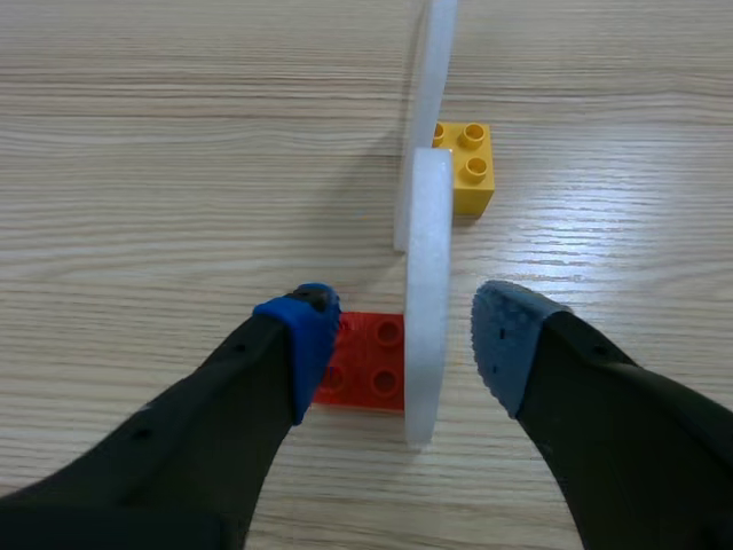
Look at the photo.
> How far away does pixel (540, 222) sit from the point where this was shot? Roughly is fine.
20 cm.
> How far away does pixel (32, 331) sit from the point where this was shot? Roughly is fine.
19 cm.
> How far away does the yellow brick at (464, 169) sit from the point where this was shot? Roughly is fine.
17 cm.
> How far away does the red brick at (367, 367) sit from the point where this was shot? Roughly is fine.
16 cm.
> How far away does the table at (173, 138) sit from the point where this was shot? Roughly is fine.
22 cm.
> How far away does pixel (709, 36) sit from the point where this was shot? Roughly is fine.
23 cm.
